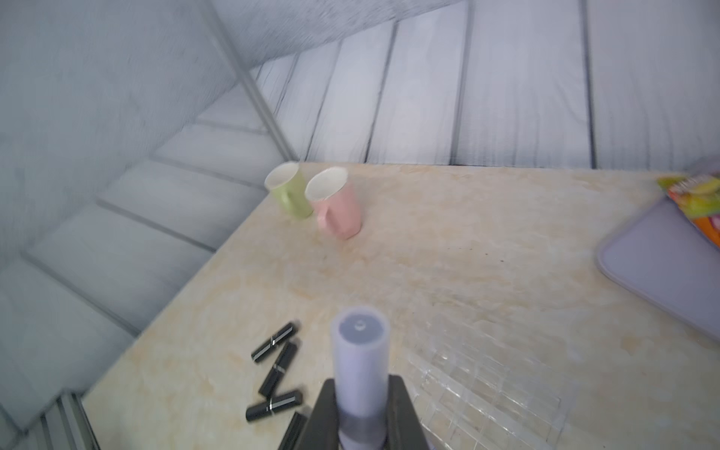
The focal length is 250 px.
Input: What's the depth of the surface at [423, 426] in this frame?
Output: 273 mm
Input: From where the camera sits, does the surface at [609, 411] lie nearer than the surface at [276, 434]? Write 1 for yes and 0 for no.
Output: 1
Input: Depth estimate for the surface at [239, 89], please.
Output: 646 mm
Input: Give me the range from the camera to the surface at [197, 117].
Output: 583 mm
Input: Estimate depth: the surface at [258, 344].
Output: 409 mm
Input: Could you estimate how far the surface at [105, 414] is from the camera?
Output: 428 mm
Input: Estimate, in the real 3D scene, the distance from the surface at [258, 344] to the surface at [423, 426].
Output: 270 mm
Input: Q: distance between the surface at [197, 117] and the surface at [609, 411]?
Output: 809 mm
